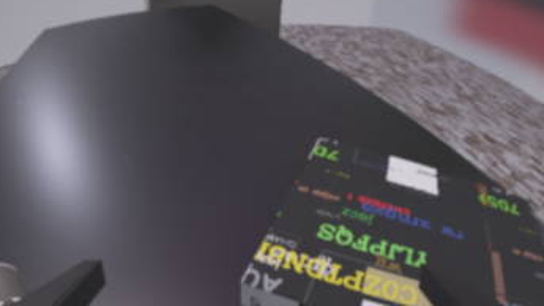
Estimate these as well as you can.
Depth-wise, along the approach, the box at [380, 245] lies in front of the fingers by 0.084 meters.
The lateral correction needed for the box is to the right.
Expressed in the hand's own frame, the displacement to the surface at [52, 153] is 0.208 meters left, 0.016 meters up and 0.198 meters forward.
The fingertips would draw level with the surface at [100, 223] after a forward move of 0.119 meters.
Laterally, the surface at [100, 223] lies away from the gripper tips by 0.117 meters left.
